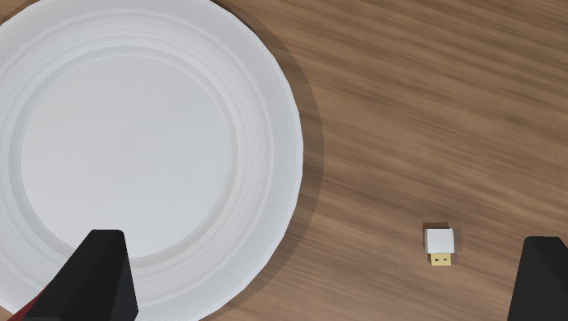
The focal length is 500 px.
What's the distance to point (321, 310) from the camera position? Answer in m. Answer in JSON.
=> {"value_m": 0.356}
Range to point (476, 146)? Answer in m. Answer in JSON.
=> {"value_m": 0.373}
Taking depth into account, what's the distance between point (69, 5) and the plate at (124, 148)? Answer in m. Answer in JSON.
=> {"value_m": 0.114}
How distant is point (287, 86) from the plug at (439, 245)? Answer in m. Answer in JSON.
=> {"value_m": 0.159}
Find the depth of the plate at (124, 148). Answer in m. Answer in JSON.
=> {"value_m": 0.371}
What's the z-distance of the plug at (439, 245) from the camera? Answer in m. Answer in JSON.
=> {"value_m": 0.355}
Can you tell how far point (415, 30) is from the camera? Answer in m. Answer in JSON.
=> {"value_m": 0.387}
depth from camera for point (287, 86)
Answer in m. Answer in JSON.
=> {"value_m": 0.366}
